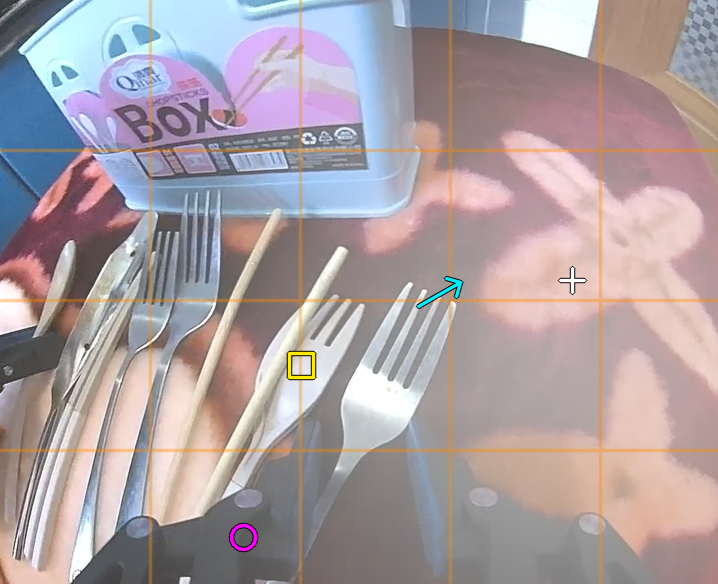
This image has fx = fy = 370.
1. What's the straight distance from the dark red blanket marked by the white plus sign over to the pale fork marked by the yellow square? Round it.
Approximately 5 inches.
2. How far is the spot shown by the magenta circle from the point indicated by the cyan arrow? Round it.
Approximately 5 inches.
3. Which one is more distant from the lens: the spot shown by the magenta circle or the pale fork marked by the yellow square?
The pale fork marked by the yellow square.
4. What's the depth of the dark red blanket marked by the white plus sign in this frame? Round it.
Approximately 6 inches.
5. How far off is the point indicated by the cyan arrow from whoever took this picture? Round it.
Approximately 6 inches.
